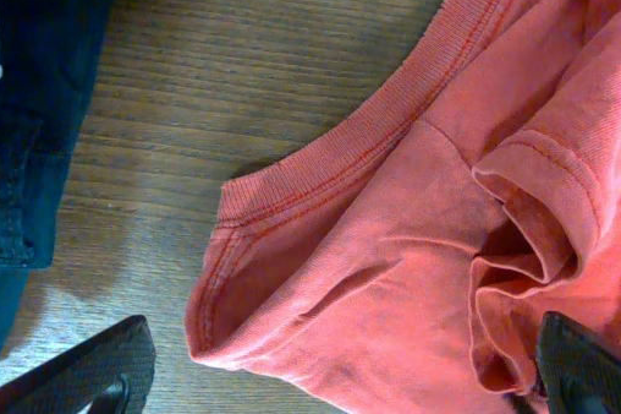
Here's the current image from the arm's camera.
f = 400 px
Is the fingertip distance to the dark garment at column 51, row 5 shorter than 7 centimeters? -> No
Is the fingertip distance to the red fabric at column 516, row 192 shorter than 12 centimeters? -> Yes
